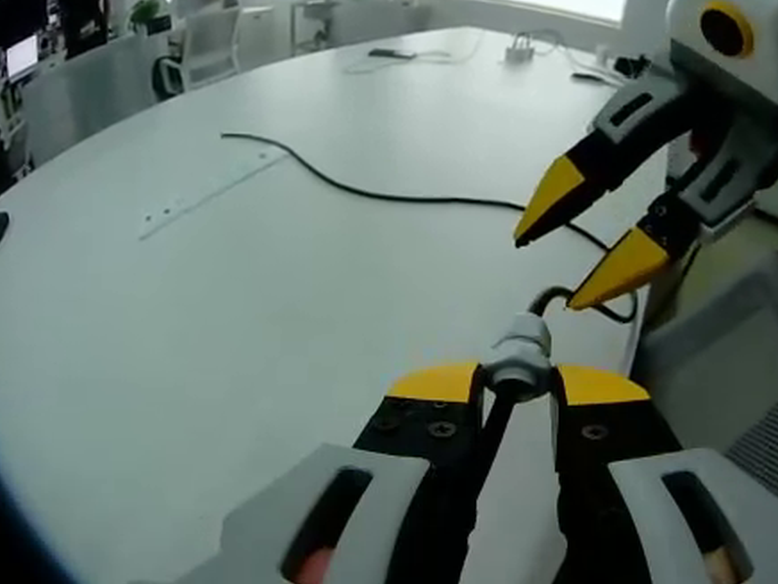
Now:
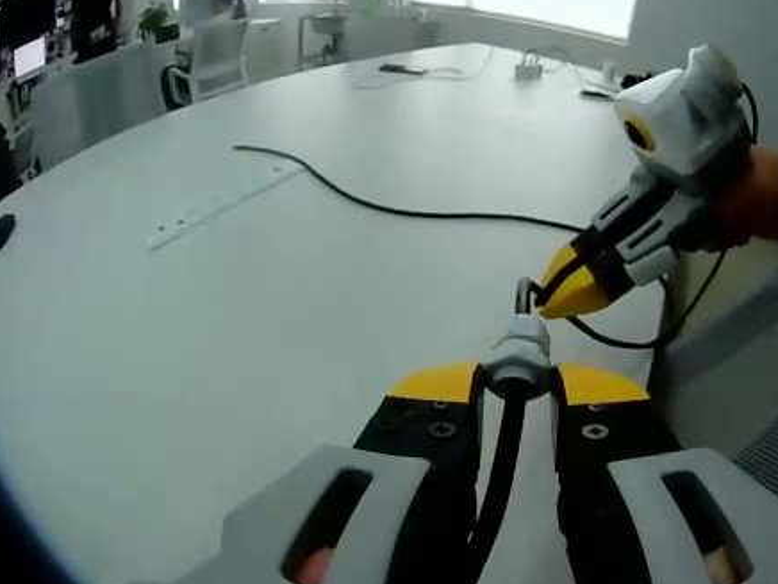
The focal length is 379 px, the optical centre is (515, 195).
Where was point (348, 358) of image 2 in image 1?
[332, 345]
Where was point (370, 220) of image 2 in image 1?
[355, 206]
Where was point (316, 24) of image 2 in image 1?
[308, 10]
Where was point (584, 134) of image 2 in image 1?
[576, 117]
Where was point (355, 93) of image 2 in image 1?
[346, 78]
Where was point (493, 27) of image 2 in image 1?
[485, 11]
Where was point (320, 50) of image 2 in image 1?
[312, 37]
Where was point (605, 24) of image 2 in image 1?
[598, 6]
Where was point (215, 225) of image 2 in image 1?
[203, 215]
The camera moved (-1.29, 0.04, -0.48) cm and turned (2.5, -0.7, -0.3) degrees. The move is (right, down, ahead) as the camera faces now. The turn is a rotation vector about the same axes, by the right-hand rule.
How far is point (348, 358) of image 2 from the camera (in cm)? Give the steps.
In image 1: (332, 345)
Lens distortion: too large to triangulate
Depth ≈ 29.5 cm
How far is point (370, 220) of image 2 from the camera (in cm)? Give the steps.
In image 1: (355, 206)
Lens distortion: too large to triangulate
Depth ≈ 47.9 cm
